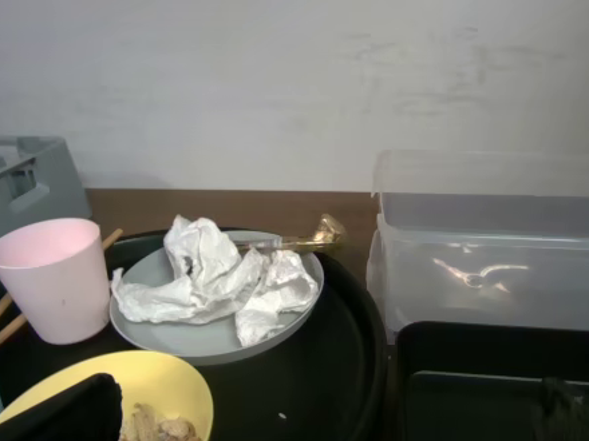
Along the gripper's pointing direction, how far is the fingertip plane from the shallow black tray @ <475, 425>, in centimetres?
13.3cm

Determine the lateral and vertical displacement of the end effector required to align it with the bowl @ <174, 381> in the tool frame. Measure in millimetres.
91mm left, 115mm down

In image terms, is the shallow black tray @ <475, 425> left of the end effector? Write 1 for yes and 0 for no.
0

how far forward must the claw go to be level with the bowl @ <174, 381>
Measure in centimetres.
13.0cm

